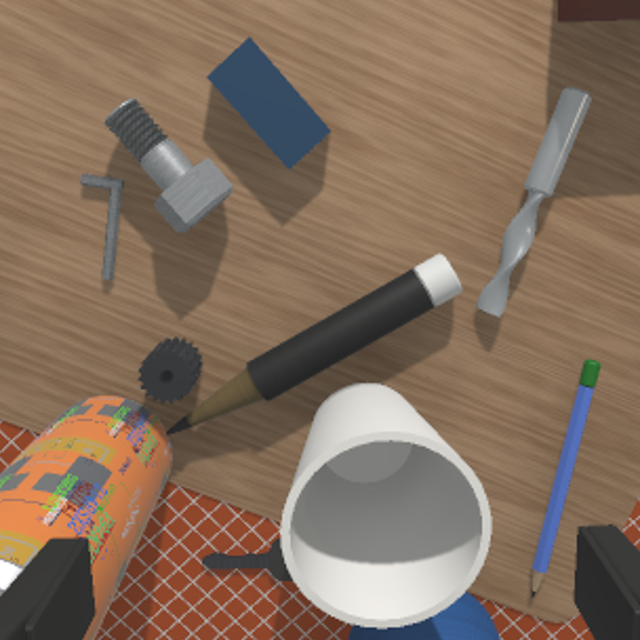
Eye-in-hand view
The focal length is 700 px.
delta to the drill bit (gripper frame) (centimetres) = right by 8.3, then up by 7.8, then forward by 14.0
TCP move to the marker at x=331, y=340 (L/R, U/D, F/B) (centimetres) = left by 0.0, then up by 1.9, then forward by 12.9
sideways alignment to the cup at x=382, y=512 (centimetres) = right by 2.0
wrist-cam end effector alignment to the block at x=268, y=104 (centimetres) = left by 2.4, then up by 11.1
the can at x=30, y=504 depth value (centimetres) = 20.0
